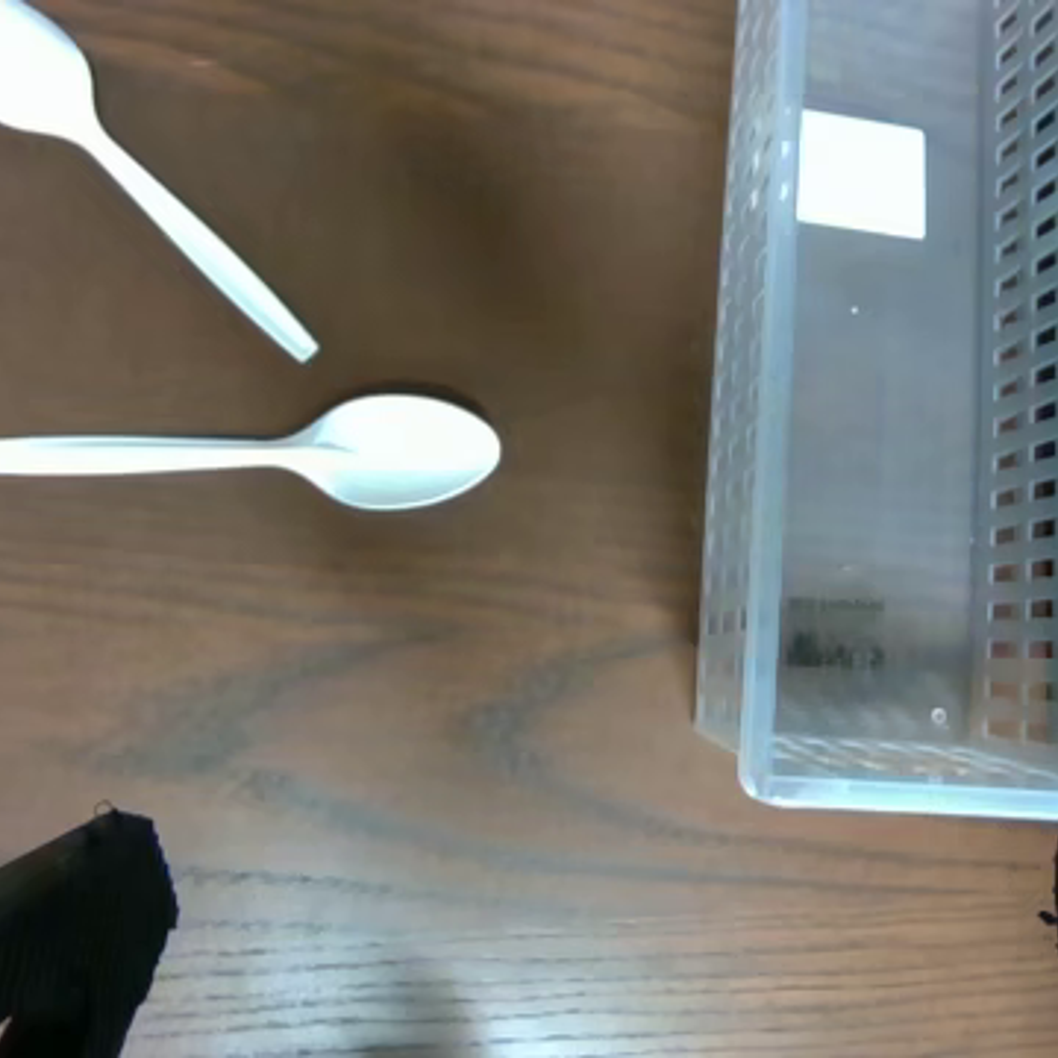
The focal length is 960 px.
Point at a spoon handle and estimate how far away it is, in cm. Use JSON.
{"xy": [224, 268], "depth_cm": 31.0}
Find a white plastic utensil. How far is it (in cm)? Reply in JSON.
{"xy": [395, 454], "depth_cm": 30.9}
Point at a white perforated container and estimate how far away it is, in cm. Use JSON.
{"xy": [941, 642], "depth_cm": 34.4}
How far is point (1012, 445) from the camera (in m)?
0.34
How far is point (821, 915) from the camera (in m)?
0.32
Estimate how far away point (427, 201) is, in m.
0.33
